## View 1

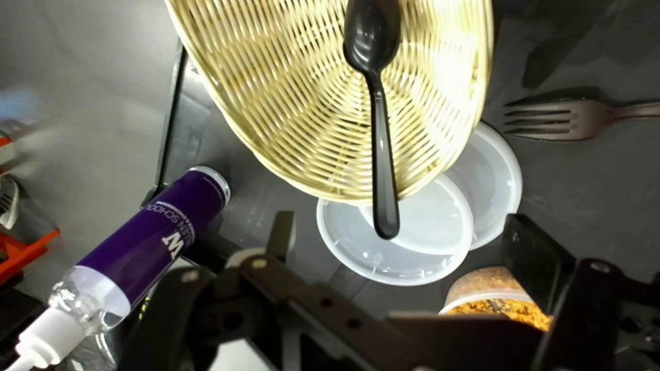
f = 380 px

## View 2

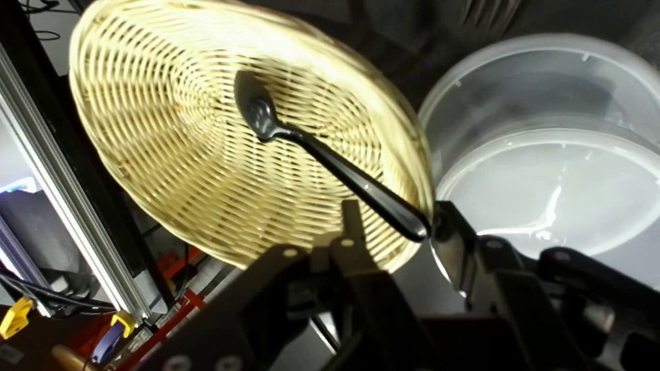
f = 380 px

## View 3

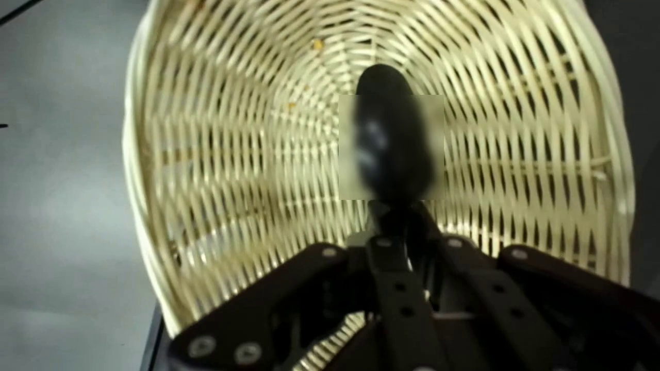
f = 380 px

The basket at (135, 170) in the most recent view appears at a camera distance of 6 inches.
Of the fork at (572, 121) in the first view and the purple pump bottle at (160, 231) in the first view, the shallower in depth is the fork.
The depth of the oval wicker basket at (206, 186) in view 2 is 11 inches.
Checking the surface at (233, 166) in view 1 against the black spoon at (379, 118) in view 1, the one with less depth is the black spoon at (379, 118) in view 1.
